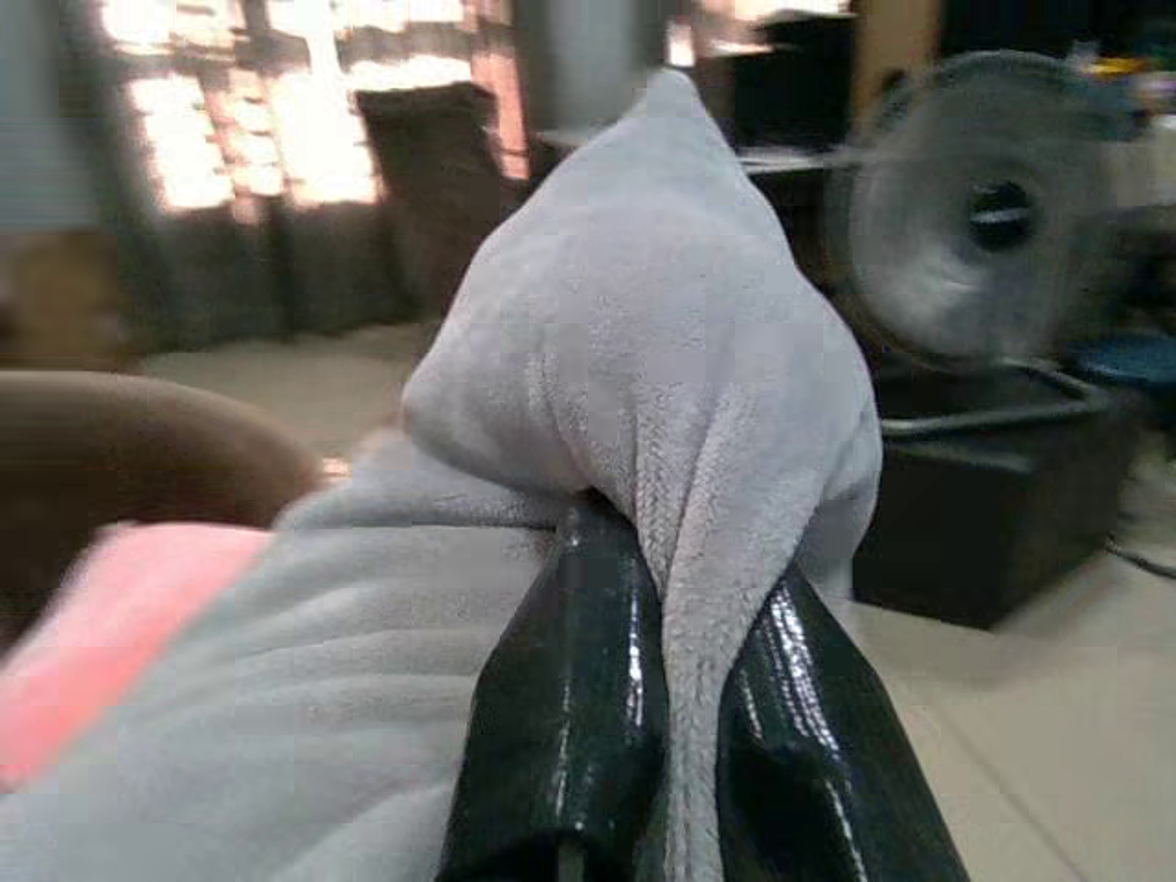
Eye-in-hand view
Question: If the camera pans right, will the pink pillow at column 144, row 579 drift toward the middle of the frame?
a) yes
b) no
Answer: b

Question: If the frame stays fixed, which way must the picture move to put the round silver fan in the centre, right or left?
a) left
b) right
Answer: a

